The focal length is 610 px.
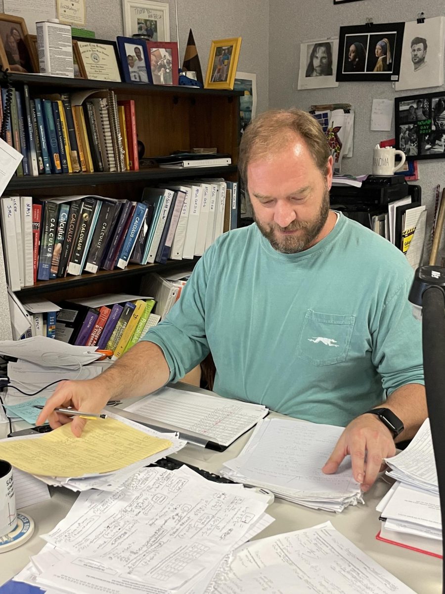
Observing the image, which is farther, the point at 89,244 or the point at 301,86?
the point at 301,86

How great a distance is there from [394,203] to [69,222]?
1347 millimetres

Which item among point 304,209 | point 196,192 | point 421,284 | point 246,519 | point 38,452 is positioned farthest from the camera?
point 196,192

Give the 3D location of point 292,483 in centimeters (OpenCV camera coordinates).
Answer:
(12, 31, 102)

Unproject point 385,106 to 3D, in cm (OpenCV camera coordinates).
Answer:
(75, -88, 282)

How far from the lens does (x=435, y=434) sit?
1.46ft

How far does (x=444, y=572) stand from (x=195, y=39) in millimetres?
2648

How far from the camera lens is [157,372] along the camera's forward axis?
143cm

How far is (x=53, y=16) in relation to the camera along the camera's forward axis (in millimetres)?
2207

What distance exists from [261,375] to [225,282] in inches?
10.3

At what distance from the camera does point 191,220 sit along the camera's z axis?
8.04 feet

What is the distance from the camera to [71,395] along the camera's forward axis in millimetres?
1214

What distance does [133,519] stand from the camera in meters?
0.93

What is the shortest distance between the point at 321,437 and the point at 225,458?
0.19m

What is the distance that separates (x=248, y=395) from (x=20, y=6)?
1.58m

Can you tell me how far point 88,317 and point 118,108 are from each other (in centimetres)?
76

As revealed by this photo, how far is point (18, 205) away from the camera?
6.33ft

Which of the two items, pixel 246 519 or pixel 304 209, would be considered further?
pixel 304 209

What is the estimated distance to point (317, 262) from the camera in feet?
4.69

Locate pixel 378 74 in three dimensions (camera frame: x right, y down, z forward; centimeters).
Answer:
(72, -102, 279)

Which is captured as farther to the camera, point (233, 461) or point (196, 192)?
point (196, 192)

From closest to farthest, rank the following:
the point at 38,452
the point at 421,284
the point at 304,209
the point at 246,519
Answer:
the point at 421,284
the point at 246,519
the point at 38,452
the point at 304,209

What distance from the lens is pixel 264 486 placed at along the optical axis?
102 centimetres
